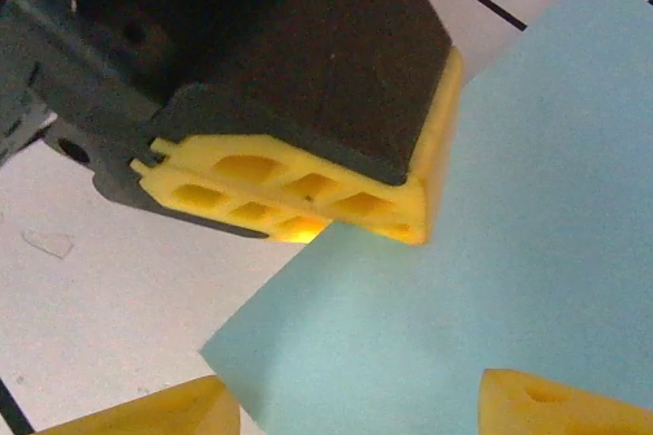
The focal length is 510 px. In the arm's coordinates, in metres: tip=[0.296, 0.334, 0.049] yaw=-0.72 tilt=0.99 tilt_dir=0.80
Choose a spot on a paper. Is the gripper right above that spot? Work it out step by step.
Paper: at (592, 262)
Spot straight below the gripper: (345, 427)
Offset right in the picture ≈ 0.073 m
Offset up in the picture ≈ 0.044 m
Picture right, in the arm's axes = (cos(yaw), sin(yaw)) = (cos(-0.72), sin(-0.72)) = (0.752, -0.659)
Picture up, in the arm's axes = (-sin(yaw), cos(yaw)) = (0.659, 0.752)
Move = offset right · picture right + offset up · picture up = 0.073 · (0.752, -0.659) + 0.044 · (0.659, 0.752) = (0.084, -0.015) m
Goal = tip + move = (0.296, 0.334) + (0.084, -0.015) = (0.380, 0.319) m
Length of the move = √(0.084² + (-0.015)²) = 0.085 m
Lined up (within 0.02 m)? 0.085 ≥ 0.02, so no
